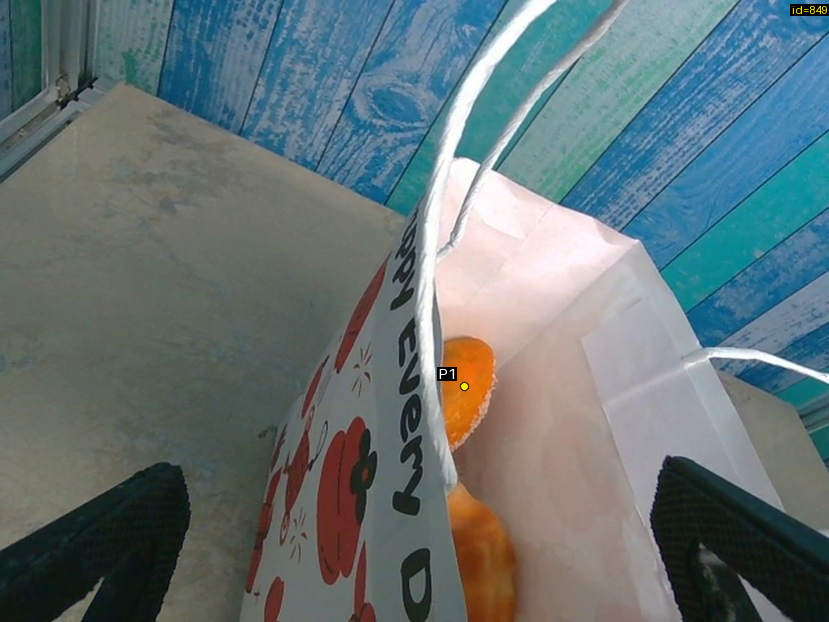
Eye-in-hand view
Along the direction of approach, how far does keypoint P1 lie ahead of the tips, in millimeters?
about 162 mm
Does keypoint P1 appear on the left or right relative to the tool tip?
right
